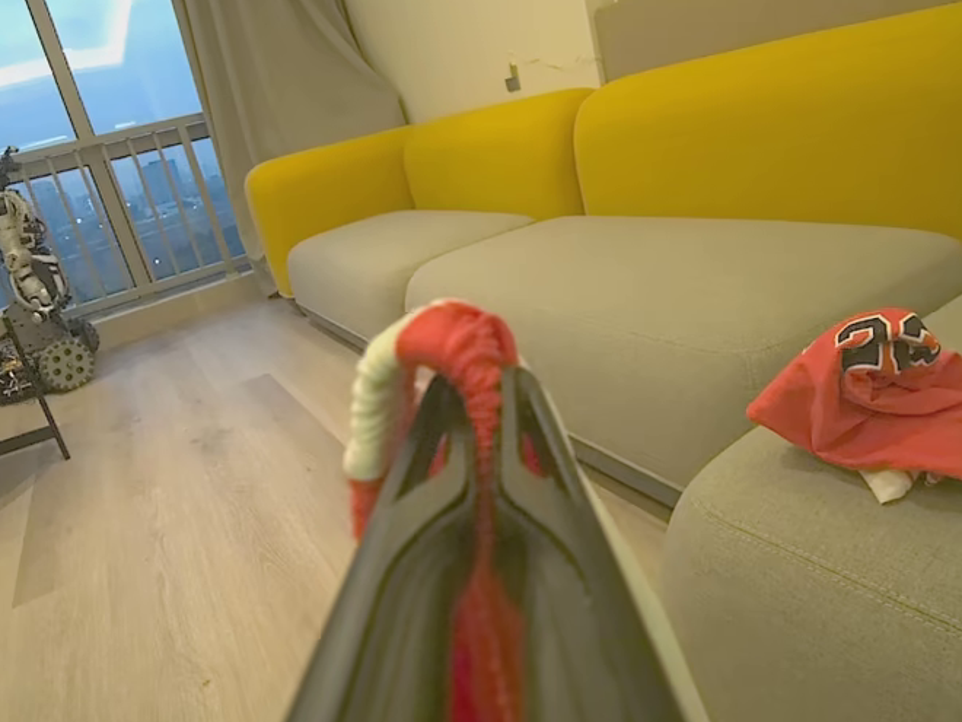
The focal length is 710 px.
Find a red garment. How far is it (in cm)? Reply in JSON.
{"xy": [873, 398], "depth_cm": 53.1}
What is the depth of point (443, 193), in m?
2.817
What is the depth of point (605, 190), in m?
1.952
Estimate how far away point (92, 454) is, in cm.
207.7
